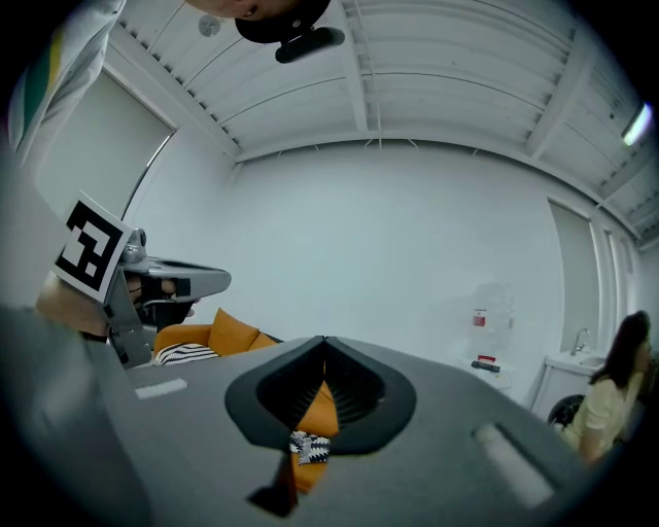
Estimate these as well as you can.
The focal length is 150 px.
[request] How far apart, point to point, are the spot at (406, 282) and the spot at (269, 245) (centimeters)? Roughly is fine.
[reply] It comes to 113 cm.
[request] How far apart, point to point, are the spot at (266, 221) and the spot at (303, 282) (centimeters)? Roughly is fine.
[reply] It comes to 73 cm.
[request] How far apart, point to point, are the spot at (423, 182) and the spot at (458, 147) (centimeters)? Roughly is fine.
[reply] It comes to 67 cm.
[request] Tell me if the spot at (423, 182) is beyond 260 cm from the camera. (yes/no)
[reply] no
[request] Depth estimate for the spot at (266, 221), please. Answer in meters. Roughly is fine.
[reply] 1.41 m or so.
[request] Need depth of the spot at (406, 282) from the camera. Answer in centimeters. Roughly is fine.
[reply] Roughly 95 cm from the viewpoint.
